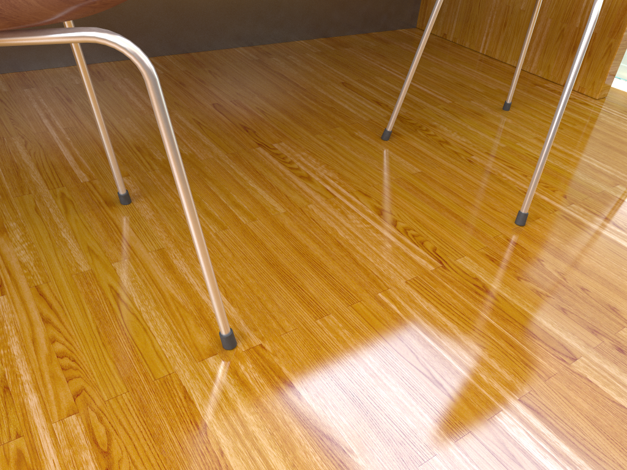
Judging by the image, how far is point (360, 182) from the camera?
3.32 feet

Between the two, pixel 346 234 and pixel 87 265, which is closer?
pixel 87 265

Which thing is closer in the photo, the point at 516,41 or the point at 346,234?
the point at 346,234

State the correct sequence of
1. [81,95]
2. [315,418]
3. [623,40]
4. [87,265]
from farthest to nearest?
[623,40] > [81,95] > [87,265] > [315,418]

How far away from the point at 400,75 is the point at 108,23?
2.56 ft

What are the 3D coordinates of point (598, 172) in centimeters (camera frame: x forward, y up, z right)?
(113, 13, 59)

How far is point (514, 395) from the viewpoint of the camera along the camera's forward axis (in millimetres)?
634

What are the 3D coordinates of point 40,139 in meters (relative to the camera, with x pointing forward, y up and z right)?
(1.04, 0.18, -0.52)

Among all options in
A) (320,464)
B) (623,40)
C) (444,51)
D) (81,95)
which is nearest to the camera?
(320,464)

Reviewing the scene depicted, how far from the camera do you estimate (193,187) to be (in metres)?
0.95

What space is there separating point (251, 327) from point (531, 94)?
1.16 m

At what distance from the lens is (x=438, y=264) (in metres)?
0.83

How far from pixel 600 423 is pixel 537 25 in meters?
1.31

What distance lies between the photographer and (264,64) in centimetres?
150

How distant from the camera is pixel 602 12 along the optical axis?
142 cm

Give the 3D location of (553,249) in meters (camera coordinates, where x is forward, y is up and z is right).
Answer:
(0.89, -0.02, 0.39)

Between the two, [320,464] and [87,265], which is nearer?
[320,464]

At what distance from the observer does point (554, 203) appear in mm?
1010

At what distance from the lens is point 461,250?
862 millimetres

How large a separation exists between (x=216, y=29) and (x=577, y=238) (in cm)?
111

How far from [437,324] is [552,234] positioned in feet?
1.11

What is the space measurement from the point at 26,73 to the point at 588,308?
1.30 metres

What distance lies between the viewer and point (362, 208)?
938 millimetres
